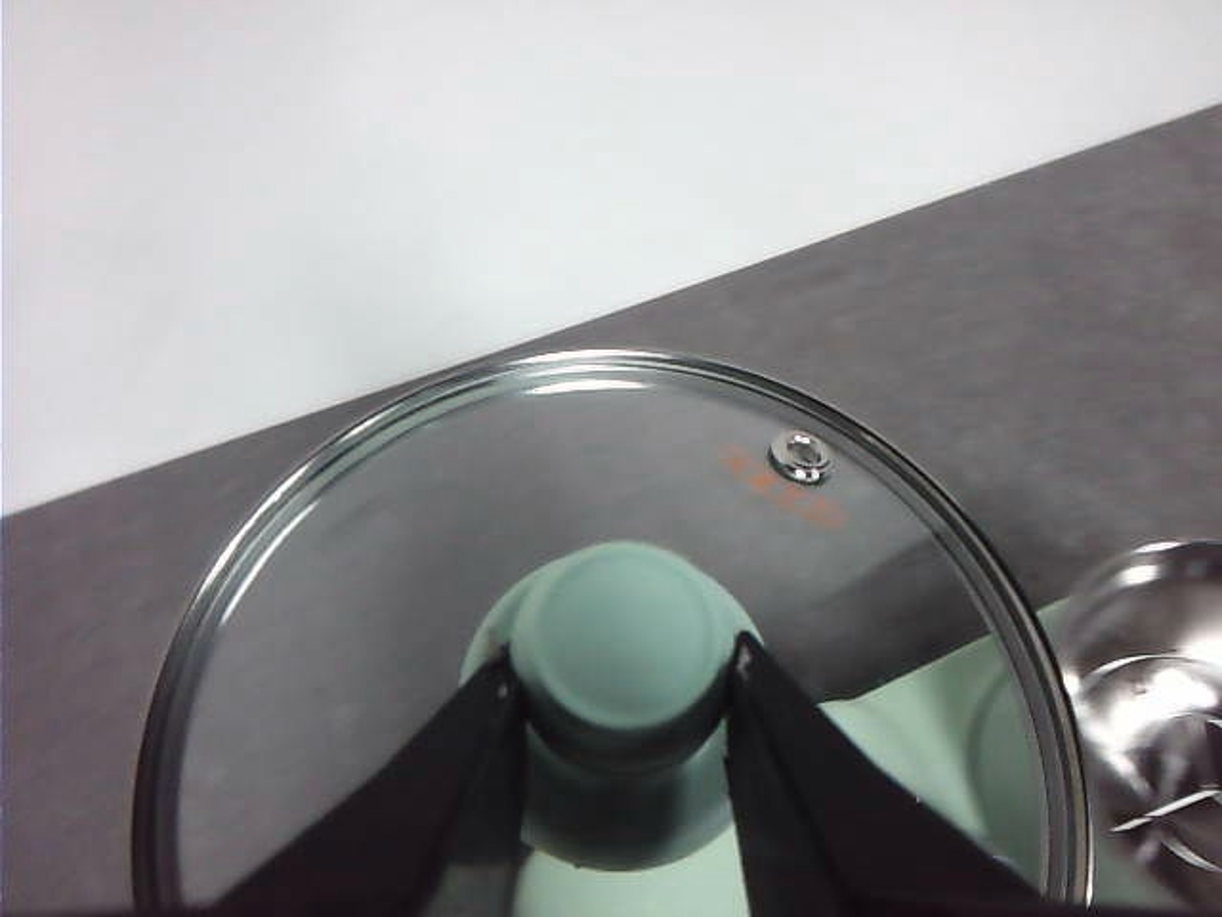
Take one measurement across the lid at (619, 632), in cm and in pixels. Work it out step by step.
Physical size: about 15.6 cm
Edges: (180, 632), (1037, 632)
Size in the image = 1037 - 180 = 857 px
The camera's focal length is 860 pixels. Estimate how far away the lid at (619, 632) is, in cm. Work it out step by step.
Distance from the camera = focal length * physical size / size in the image = 860 * 15.6 / 857 = 15.7 cm
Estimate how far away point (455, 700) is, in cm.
10.2
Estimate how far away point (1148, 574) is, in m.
0.33
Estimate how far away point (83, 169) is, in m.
0.38
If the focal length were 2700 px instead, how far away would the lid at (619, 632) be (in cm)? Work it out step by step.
Distance from the camera = focal length * physical size / size in the image = 2700 * 15.6 / 857 = 49.1 cm
